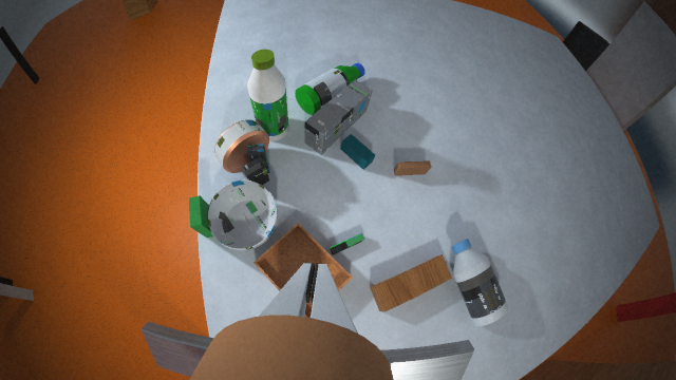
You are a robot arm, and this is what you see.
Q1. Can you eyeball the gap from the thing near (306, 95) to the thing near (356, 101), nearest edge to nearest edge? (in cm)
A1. 1.0 centimeters.

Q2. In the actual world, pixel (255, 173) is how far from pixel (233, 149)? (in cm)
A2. 4.7 centimeters.

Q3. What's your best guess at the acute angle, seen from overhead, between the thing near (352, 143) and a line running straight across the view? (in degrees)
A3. 45°.

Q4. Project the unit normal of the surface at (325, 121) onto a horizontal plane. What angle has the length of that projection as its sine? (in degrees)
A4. 0°.

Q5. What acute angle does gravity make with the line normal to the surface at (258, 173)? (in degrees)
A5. 90°.

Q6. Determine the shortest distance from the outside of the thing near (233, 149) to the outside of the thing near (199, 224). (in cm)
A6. 5.6 centimeters.

